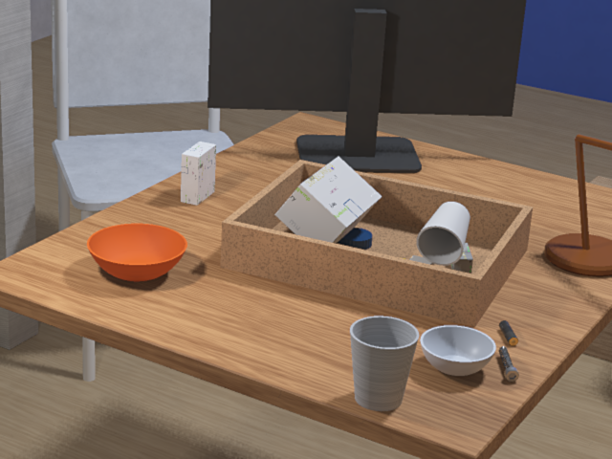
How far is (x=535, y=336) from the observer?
193.8cm

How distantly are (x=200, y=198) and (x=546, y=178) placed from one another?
2.123 feet

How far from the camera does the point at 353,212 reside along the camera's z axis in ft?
6.83

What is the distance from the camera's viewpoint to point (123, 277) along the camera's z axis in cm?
200.2

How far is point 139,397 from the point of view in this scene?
10.411 ft

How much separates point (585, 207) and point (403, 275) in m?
0.38

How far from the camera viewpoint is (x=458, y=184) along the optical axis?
96.61 inches

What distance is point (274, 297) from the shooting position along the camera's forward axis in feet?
6.57

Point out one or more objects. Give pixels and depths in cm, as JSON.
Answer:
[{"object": "battery", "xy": [508, 333], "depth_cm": 191.4}, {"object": "bolt", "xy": [508, 365], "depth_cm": 182.7}]

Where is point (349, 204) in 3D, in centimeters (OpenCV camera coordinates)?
(6.6, -3.8, 209.4)

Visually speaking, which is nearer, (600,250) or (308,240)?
(308,240)

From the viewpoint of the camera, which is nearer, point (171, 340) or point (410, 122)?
point (171, 340)

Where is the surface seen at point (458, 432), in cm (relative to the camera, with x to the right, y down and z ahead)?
(18.7, 25.0, 169.4)

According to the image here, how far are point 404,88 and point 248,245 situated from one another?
0.59 meters

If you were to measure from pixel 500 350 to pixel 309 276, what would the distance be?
31.9 centimetres

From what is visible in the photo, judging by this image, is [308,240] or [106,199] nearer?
[308,240]

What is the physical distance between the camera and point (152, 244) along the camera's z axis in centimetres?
209.7

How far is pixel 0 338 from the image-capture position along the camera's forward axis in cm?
333.5
